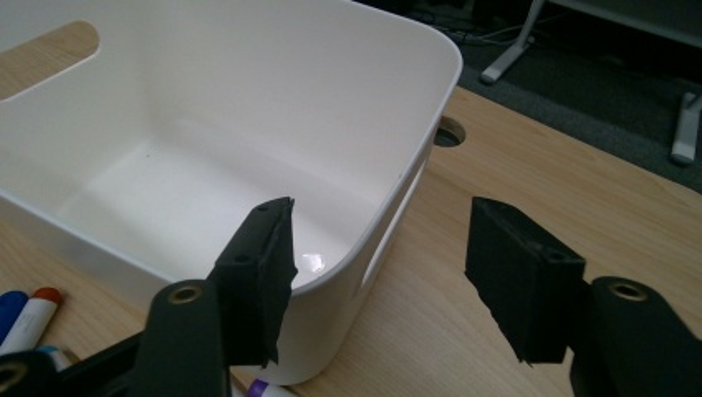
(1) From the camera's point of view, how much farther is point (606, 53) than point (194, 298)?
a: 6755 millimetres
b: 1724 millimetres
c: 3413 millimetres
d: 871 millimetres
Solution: b: 1724 millimetres
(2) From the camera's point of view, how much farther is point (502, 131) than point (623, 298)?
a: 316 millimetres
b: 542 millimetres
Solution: a: 316 millimetres
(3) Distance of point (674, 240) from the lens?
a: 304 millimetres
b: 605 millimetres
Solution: a: 304 millimetres
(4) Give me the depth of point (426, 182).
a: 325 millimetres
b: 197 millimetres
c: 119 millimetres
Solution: a: 325 millimetres
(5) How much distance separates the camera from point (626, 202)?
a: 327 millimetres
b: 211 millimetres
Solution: a: 327 millimetres
